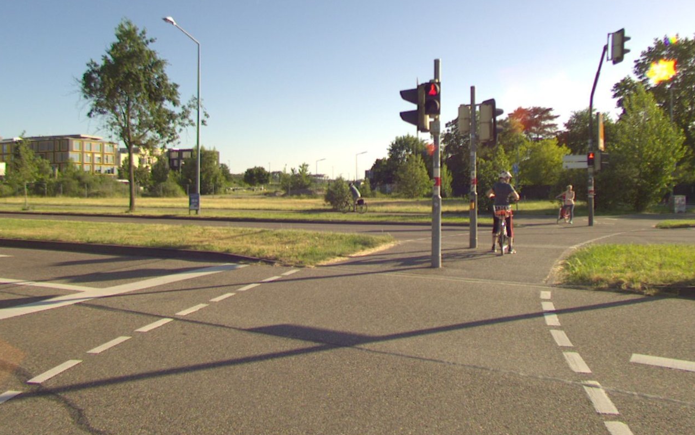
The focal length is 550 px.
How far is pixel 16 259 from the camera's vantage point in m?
11.3

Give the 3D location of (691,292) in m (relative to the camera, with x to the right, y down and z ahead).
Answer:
(4.26, 0.90, 7.01)

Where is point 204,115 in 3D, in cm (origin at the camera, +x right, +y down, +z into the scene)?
(-866, -599, 3285)

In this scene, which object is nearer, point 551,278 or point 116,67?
point 551,278

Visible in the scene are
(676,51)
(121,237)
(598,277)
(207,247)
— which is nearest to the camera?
(598,277)

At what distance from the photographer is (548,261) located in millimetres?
10145

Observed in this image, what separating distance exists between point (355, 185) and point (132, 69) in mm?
14035

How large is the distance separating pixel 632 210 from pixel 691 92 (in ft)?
119

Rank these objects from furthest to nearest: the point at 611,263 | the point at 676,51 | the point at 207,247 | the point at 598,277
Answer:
the point at 676,51 → the point at 207,247 → the point at 611,263 → the point at 598,277

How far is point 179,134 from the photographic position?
3132 centimetres

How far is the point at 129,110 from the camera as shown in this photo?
1263 inches

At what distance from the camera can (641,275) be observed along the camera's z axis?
7.85 metres

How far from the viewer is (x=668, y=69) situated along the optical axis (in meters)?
63.2

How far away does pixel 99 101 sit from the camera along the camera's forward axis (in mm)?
31230

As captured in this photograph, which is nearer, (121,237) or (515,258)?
(515,258)

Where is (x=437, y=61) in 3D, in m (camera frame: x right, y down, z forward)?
(1.54, -2.60, 9.32)

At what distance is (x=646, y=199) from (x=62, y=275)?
106 ft

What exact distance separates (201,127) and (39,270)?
24.1 meters

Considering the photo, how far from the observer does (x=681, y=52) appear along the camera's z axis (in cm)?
6163

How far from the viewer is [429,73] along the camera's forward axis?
9.09 m

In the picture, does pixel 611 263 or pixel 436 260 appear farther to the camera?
pixel 436 260

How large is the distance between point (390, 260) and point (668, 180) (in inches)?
1100

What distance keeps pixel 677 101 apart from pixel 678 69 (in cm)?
964
